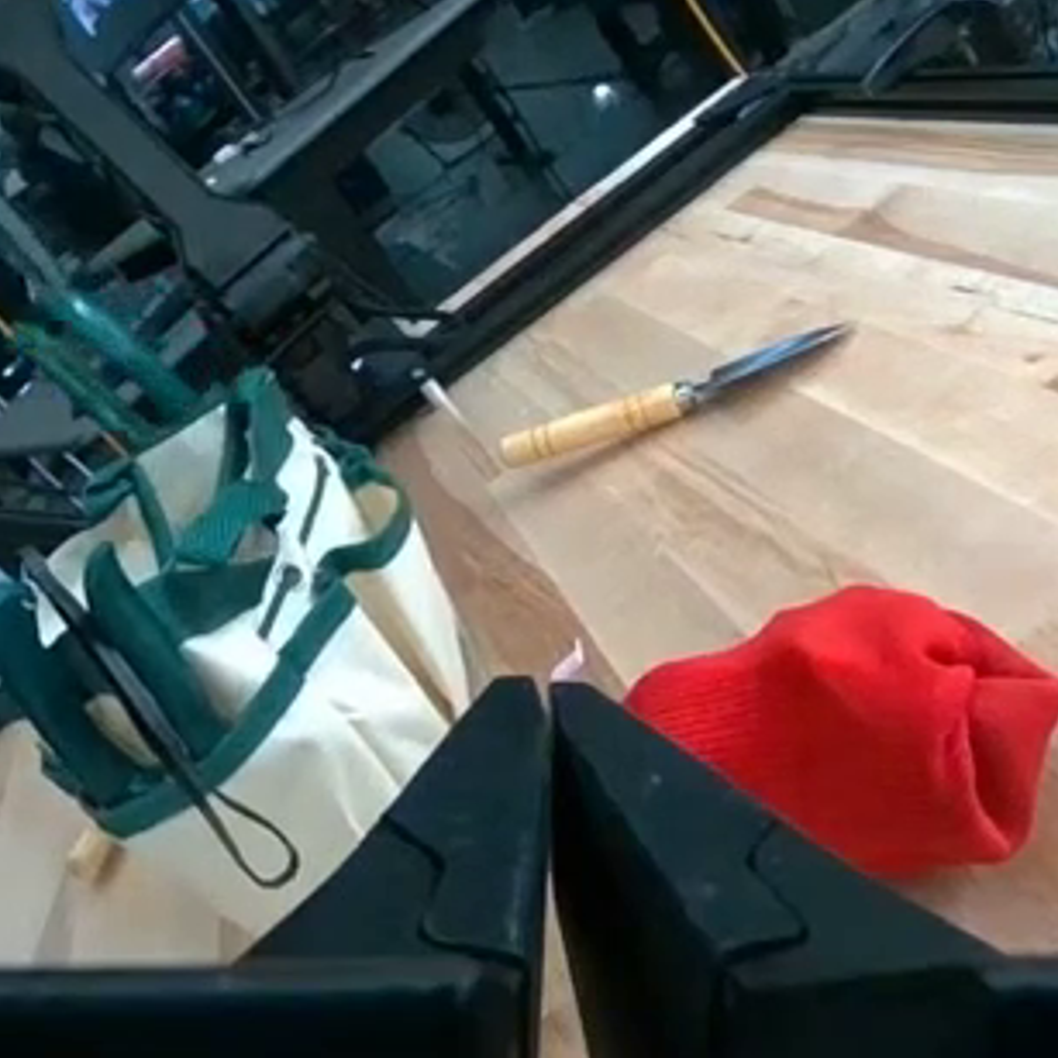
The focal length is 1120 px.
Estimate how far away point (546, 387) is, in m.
0.661
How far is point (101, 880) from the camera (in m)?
0.529
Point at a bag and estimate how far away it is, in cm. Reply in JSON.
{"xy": [249, 577], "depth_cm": 32.6}
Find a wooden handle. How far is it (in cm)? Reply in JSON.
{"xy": [611, 422], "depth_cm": 53.6}
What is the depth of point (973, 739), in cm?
23.9
